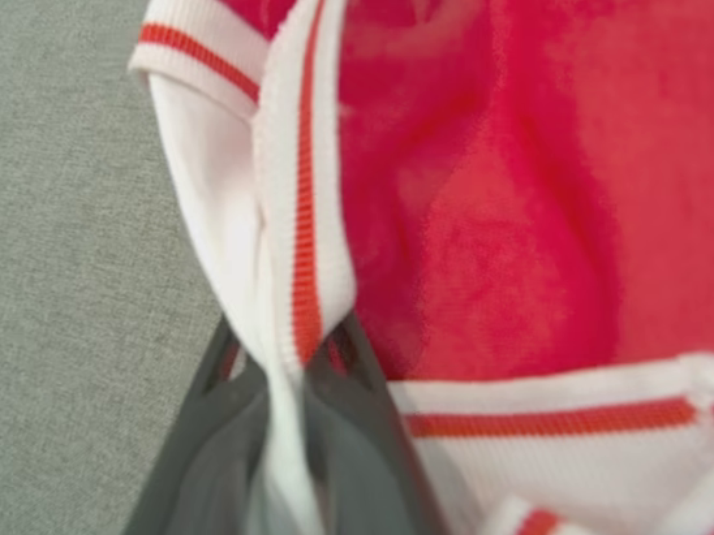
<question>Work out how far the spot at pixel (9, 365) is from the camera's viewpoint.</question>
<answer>I'd estimate 18.8 centimetres.</answer>
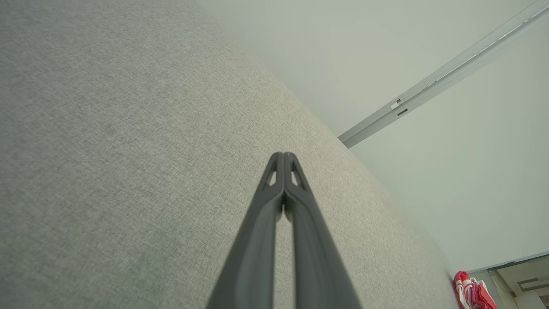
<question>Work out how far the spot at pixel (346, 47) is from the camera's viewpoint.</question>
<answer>I'd estimate 63.2 centimetres.</answer>
